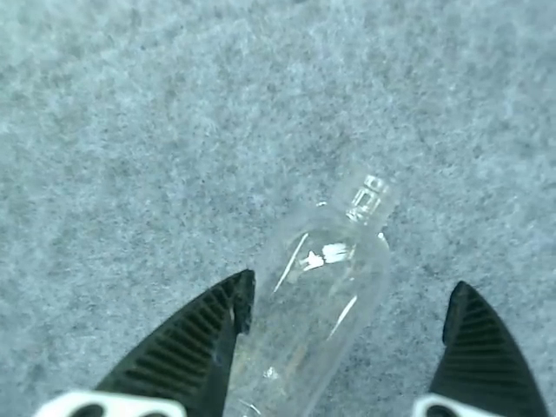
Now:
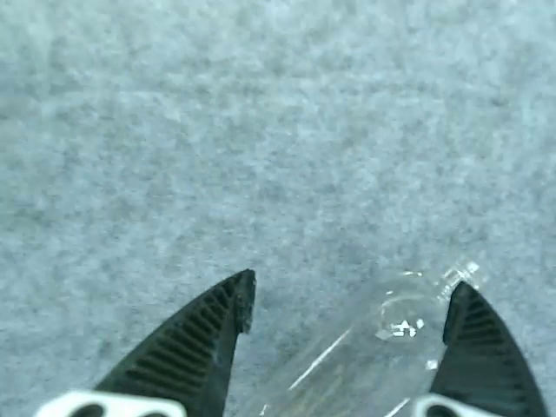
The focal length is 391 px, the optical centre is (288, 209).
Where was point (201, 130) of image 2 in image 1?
[31, 135]
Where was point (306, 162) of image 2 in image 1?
[140, 128]
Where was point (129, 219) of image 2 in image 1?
[8, 241]
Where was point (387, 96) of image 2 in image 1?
[187, 36]
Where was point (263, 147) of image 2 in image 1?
[94, 128]
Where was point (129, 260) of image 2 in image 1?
[25, 279]
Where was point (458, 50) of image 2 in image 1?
out of view
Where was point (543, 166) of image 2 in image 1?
[378, 44]
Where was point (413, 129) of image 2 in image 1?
[228, 58]
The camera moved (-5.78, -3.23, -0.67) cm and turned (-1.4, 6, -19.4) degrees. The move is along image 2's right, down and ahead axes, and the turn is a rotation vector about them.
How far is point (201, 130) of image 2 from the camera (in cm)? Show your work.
Same point in image 1: (31, 135)
Lens distortion: small
Corrected for the turn = (31, 135) rotated by (1.4, -6, 19.4) degrees = (12, 24)
Shift in x = 12 − 201 = -189 px
Pixels from centre = 12 − 288 = -276 px
Depth = (focal length × move right − pixels from centre × move ahead) / shift = (391 × (-5.78) − (-276) × (-0.67)) / (-189) = (-2259.98 − 184.92) / (-189) = -2444.9 / (-189) = 12.9 cm
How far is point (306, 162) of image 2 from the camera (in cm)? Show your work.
Same point in image 1: (140, 128)
Lens distortion: small
Corrected for the turn = (140, 128) rotated by (1.4, -6, 19.4) degrees = (130, 60)
Shift in x = 130 − 306 = -176 px
Pixels from centre = 130 − 288 = -158 px
Depth = (focal length × move right − pixels from centre × move ahead) / shift = (391 × (-5.78) − (-158) × (-0.67)) / (-176) = (-2259.98 − 105.86) / (-176) = -2365.84 / (-176) = 13.4 cm
